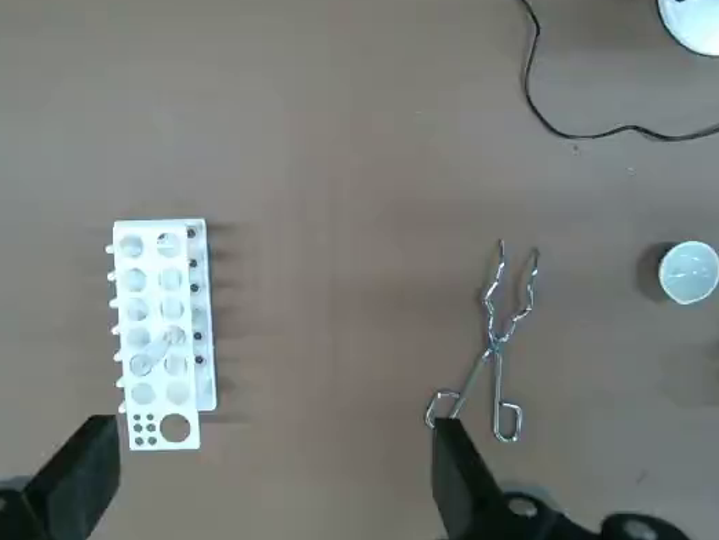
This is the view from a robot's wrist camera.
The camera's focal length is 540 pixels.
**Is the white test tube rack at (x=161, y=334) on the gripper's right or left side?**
left

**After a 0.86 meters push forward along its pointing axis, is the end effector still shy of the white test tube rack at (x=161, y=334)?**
no

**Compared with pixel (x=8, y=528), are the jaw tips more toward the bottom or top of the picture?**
top

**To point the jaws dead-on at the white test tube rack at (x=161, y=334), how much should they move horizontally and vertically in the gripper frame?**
left: 0.137 meters, down: 0.073 meters

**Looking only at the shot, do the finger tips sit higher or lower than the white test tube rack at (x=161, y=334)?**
lower

